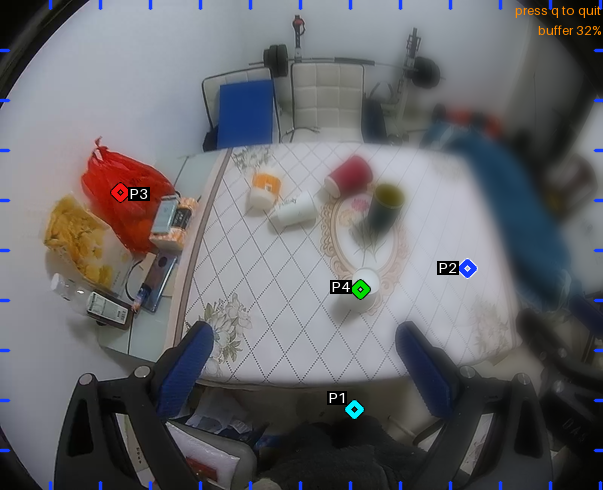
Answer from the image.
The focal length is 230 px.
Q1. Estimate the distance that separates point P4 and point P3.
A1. 60.5 cm

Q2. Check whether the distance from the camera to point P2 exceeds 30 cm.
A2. yep

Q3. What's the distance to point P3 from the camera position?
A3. 43.7 cm

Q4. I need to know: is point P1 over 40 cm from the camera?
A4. yep

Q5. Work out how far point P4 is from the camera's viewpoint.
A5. 38.7 cm

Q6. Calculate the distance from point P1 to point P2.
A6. 85.0 cm

